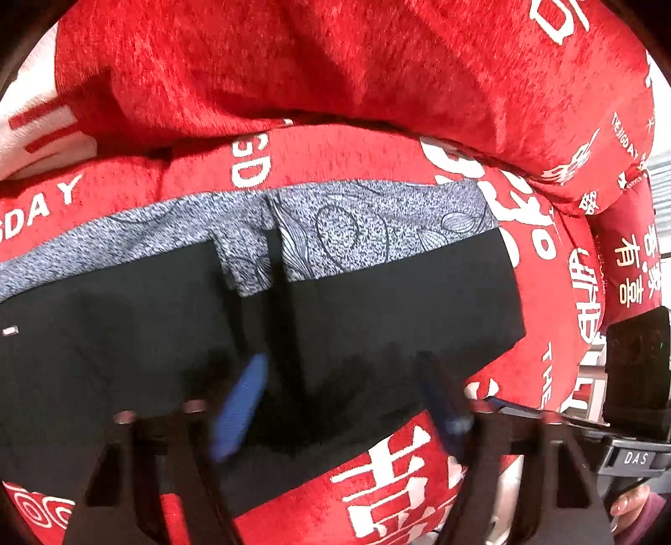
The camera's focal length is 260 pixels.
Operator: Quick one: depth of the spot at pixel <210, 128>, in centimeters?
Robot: 16.4 cm
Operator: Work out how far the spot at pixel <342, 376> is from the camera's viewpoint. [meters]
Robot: 0.161 m
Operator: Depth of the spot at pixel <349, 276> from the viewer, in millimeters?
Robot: 177 mm
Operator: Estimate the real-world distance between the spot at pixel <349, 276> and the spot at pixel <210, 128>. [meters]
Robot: 0.166 m
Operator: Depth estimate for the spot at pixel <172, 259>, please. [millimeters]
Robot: 137 mm
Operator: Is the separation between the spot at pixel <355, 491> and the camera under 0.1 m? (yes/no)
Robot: no
